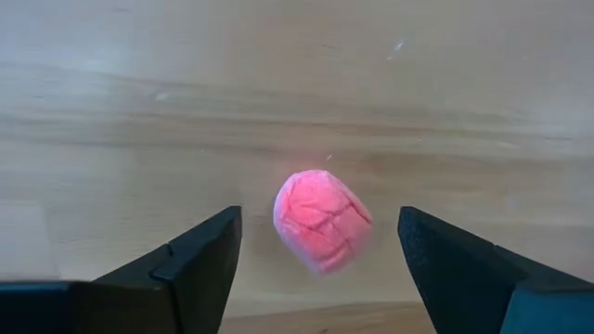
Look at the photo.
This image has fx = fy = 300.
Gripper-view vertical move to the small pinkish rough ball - Up
